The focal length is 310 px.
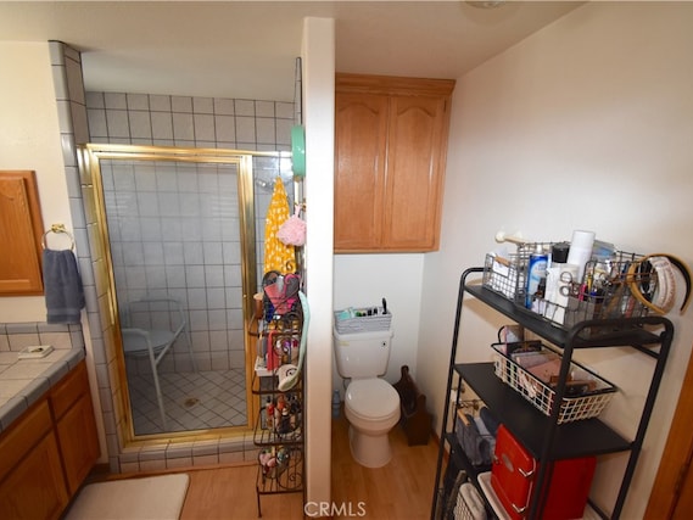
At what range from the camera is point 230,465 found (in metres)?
1.98

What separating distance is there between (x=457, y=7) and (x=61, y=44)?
1.73m

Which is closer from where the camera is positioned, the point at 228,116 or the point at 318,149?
the point at 318,149

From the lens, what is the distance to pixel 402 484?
186 cm

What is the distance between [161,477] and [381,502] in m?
1.31

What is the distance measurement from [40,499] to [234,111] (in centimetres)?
235

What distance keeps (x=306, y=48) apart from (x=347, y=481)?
7.36ft

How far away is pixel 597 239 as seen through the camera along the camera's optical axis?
101cm

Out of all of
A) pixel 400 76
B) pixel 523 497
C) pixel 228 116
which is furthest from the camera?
pixel 228 116

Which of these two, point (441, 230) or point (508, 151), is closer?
point (508, 151)

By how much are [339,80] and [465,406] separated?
183 cm

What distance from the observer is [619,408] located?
3.14ft

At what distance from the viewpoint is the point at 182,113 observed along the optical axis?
87.7 inches

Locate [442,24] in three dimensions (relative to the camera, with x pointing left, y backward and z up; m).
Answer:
(-0.37, -1.20, 0.90)

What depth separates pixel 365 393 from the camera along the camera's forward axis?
1987 millimetres

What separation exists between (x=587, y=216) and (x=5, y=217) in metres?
2.51

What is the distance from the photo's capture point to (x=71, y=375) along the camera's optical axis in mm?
1611

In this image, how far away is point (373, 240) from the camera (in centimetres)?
200

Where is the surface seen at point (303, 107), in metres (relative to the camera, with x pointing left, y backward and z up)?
(0.20, -1.45, 0.70)

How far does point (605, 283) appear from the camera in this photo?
779mm

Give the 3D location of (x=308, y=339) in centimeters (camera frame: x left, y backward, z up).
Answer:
(17, -144, -36)

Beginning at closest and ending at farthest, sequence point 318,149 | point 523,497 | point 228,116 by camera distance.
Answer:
point 523,497
point 318,149
point 228,116

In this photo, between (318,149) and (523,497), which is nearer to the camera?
(523,497)
